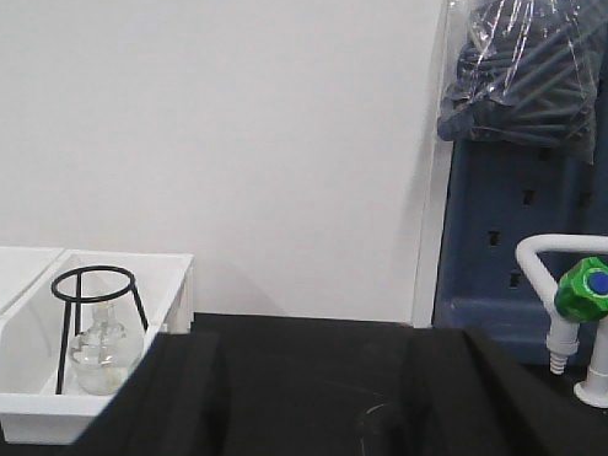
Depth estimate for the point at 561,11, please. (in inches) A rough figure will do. 25 inches
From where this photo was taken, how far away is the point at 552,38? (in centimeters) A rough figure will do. 63 centimeters
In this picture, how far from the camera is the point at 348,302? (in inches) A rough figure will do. 33 inches
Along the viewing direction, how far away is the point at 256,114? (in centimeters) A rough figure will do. 75 centimeters
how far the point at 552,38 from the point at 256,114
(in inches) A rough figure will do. 14 inches
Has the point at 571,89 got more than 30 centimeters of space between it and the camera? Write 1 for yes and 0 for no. 1
